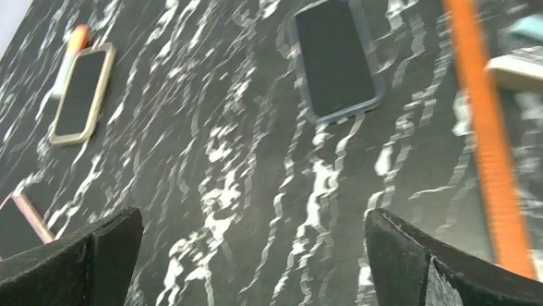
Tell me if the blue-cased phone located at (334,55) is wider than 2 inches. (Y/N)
Y

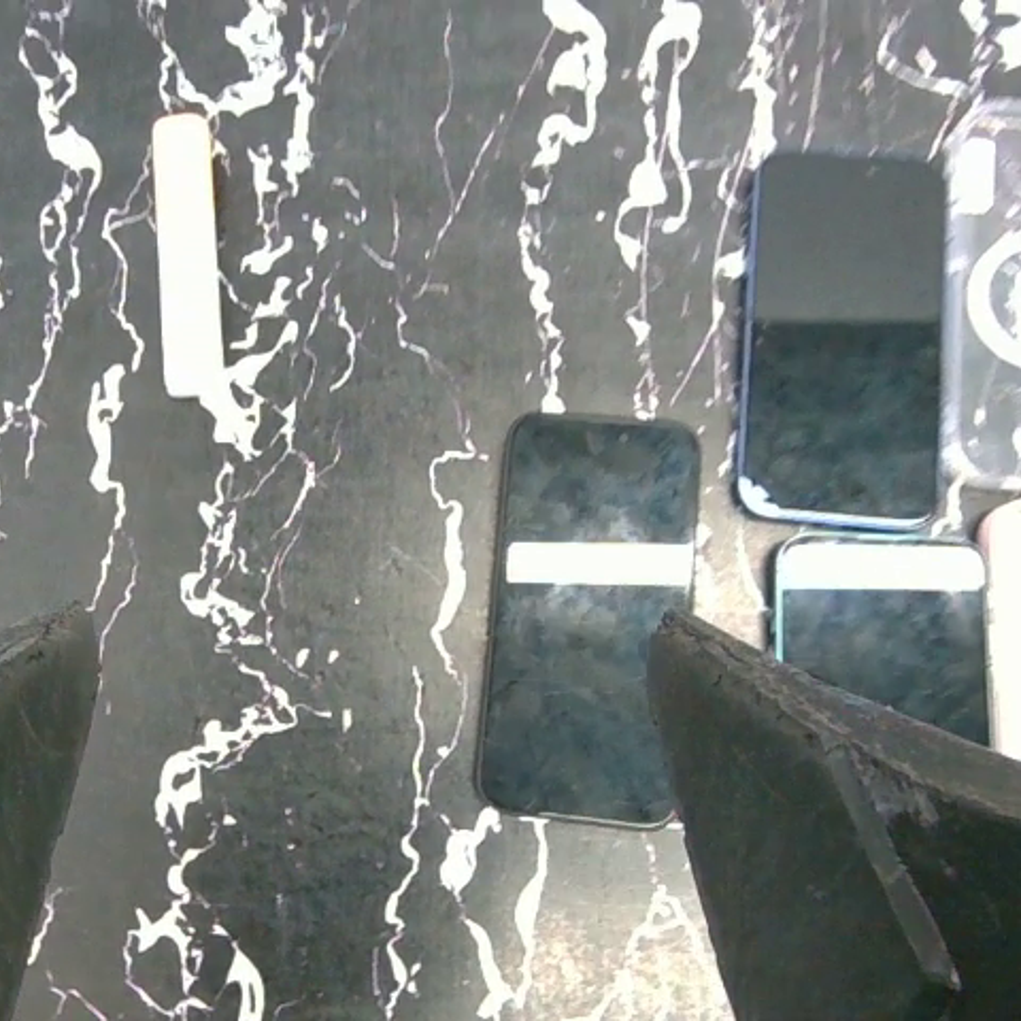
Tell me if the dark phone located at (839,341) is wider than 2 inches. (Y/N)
Y

